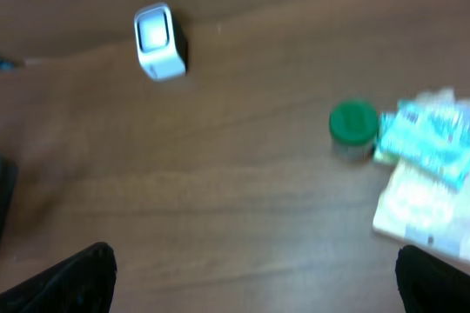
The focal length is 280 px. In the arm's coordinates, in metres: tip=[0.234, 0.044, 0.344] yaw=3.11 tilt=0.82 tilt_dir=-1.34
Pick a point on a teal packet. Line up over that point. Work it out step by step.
Teal packet: pixel (427, 137)
Going straight down, the gripper lands at: (327, 260)
Error right in the picture ≈ 0.144 m
Error up in the picture ≈ 0.153 m
Picture right, in the arm's axes = (cos(yaw), sin(yaw)) = (cos(3.11), sin(3.11)) = (-1.000, 0.032)
Picture up, in the arm's axes = (-sin(yaw), cos(yaw)) = (-0.032, -1.000)
Move = error right × picture right + error up × picture up = 0.144 × (-1.000, 0.032) + 0.153 × (-0.032, -1.000) = (-0.149, -0.148) m
New position = tip + move = (0.234, 0.044) + (-0.149, -0.148) = (0.085, -0.104) m
Length of the move = √((-0.149)² + (-0.148)²) = 0.210 m
Lined up before moving (within 0.02 m)? 0.210 ≥ 0.02, so no
